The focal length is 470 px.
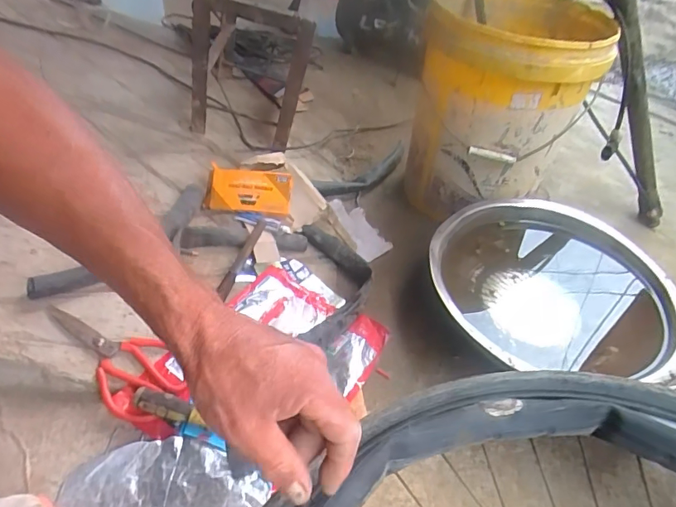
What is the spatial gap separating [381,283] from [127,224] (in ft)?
1.933

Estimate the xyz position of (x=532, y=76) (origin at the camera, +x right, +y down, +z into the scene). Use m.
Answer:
(0.306, -0.279, 0.747)

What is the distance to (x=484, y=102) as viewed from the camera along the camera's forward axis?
2.561 ft

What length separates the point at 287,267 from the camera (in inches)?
30.82

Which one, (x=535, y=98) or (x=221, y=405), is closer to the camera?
(x=221, y=405)

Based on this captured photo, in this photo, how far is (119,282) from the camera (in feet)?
0.986

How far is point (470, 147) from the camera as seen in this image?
2.723 feet

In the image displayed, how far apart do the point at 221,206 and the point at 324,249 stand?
0.195m

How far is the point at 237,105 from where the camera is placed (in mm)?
1151

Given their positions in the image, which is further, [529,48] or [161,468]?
[529,48]

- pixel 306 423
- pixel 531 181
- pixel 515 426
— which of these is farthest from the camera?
pixel 531 181

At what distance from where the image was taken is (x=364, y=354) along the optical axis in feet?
2.255

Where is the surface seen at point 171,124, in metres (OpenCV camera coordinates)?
(-0.354, -0.273, 1.005)

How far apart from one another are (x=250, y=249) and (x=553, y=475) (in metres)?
0.532

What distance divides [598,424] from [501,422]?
7.8cm

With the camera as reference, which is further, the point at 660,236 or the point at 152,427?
the point at 660,236

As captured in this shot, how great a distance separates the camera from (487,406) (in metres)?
0.388

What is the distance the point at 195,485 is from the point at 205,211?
452mm

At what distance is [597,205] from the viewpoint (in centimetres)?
117.1

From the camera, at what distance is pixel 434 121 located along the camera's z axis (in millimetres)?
840

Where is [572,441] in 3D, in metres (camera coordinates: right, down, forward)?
(0.317, 0.254, 0.642)

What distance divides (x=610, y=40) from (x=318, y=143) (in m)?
0.585

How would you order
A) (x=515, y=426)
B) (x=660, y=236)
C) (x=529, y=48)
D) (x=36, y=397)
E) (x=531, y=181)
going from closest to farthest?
(x=515, y=426) → (x=36, y=397) → (x=529, y=48) → (x=531, y=181) → (x=660, y=236)
